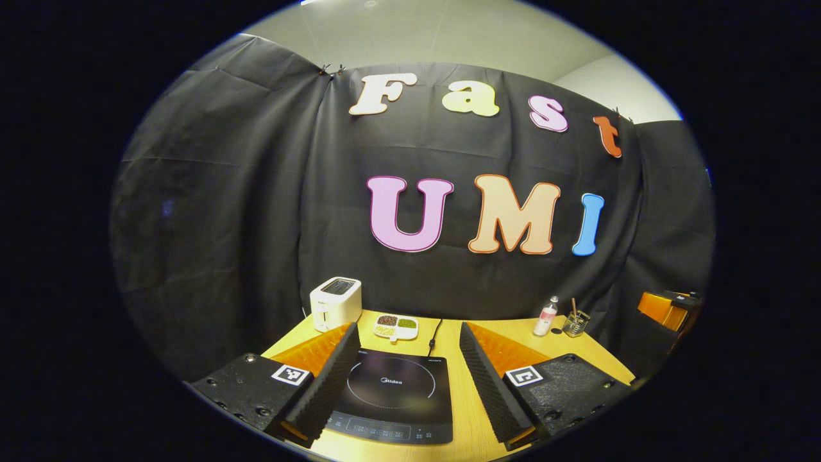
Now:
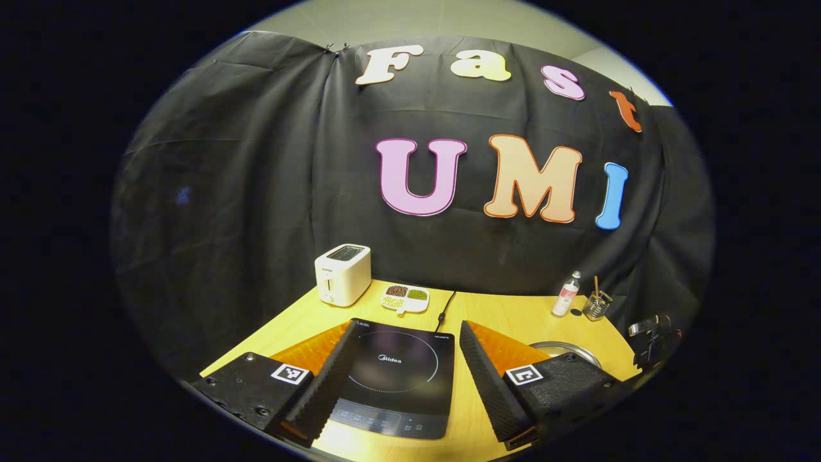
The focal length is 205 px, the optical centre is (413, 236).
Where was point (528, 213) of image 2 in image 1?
[509, 248]
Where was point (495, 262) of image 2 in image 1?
[478, 292]
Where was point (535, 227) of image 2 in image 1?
[515, 259]
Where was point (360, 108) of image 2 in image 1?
[352, 141]
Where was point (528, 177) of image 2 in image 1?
[510, 214]
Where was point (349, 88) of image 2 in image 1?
[343, 117]
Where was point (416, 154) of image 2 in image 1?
[406, 192]
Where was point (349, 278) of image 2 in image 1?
[343, 310]
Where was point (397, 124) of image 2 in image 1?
[388, 161]
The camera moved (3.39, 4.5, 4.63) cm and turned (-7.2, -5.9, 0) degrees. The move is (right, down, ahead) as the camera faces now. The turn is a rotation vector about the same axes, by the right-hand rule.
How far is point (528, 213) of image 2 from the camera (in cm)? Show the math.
Same point in image 1: (509, 248)
Lens distortion: too large to triangulate
Estimated depth ≈ 57.8 cm
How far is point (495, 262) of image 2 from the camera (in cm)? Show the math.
Same point in image 1: (478, 292)
Lens distortion: too large to triangulate
Estimated depth ≈ 65.5 cm
